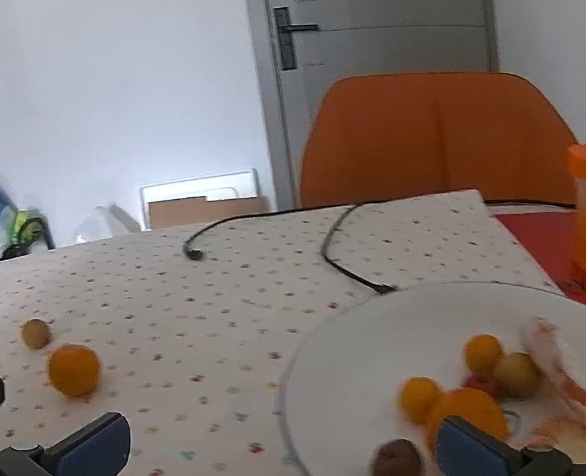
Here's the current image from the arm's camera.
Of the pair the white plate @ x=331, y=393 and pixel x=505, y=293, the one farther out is pixel x=505, y=293.
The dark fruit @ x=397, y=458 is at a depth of 0.2 m.
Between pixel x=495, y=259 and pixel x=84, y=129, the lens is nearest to pixel x=495, y=259.
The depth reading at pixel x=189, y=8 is 1.6 m.
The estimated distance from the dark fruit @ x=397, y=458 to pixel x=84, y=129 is 1.8 m.
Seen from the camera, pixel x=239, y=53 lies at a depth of 1.6 m.
